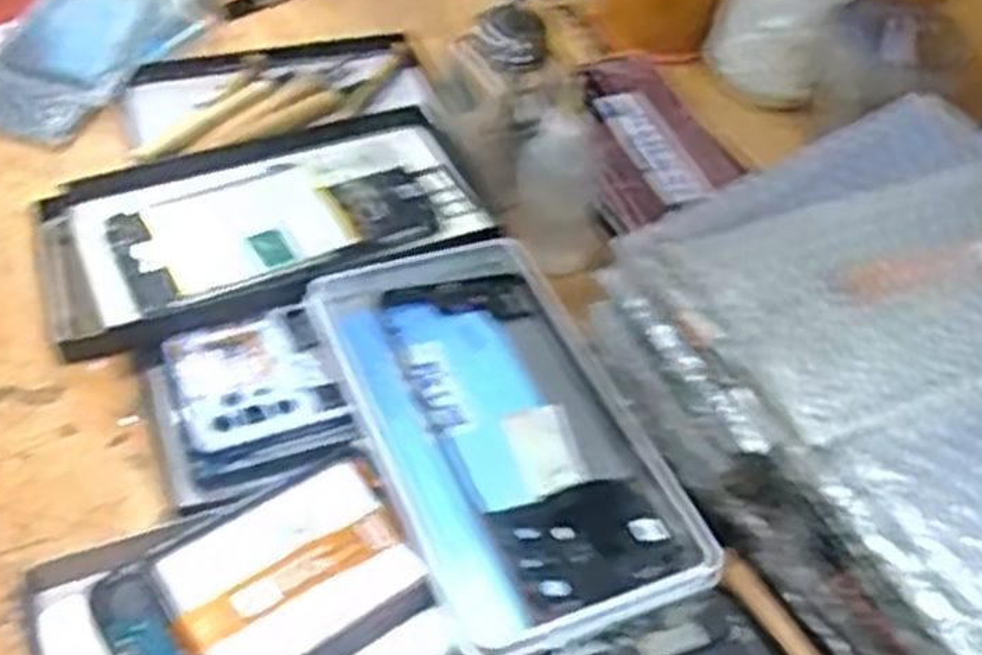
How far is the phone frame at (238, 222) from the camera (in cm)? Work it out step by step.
Edges: (38, 285), (461, 159)
Actual size ≈ 21.6 cm
Apparent size = √((461 − 38)² + (285 − 159)²) = 441 px
Focal length ≈ 1070 px
Distance from the camera = focal length × actual size ÷ apparent size = 1070 × 21.6 ÷ 441 = 52.4 cm
